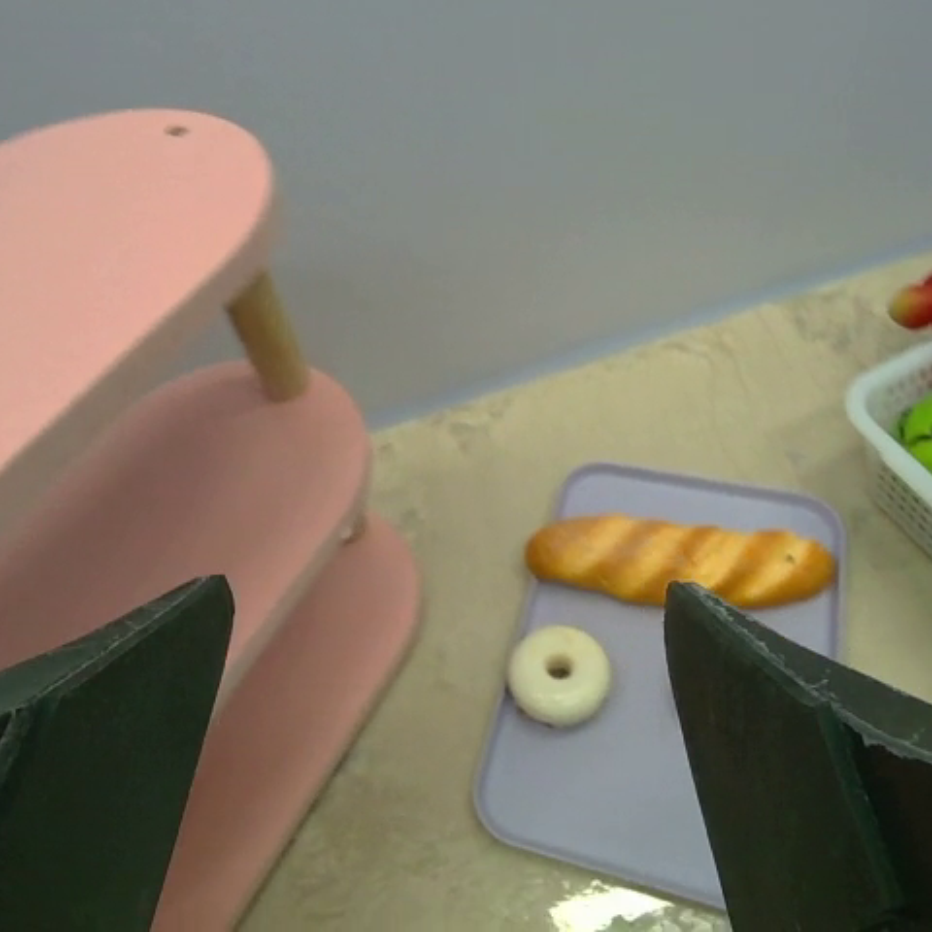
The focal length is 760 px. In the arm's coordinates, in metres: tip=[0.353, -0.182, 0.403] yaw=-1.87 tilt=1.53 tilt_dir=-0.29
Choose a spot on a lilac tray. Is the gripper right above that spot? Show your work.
Lilac tray: pixel (668, 795)
Going straight down, the gripper lands at: (546, 926)
Error right in the image: about 0.081 m
Error up in the image: about 0.072 m
Image right, in the arm's axes = (cos(yaw), sin(yaw)) = (cos(-1.87), sin(-1.87)) = (-0.295, -0.956)
Image up, in the arm's axes = (-sin(yaw), cos(yaw)) = (0.956, -0.295)
Move = error right * image right + error up * image up = 0.081 * (-0.295, -0.956) + 0.072 * (0.956, -0.295) = (0.045, -0.099) m
New position = tip + move = (0.353, -0.182) + (0.045, -0.099) = (0.398, -0.281) m
Length of the move = sqrt(0.045^2 + (-0.099)^2) = 0.109 m
Lined up (within 0.02 m)? 0.109 >= 0.02, so no
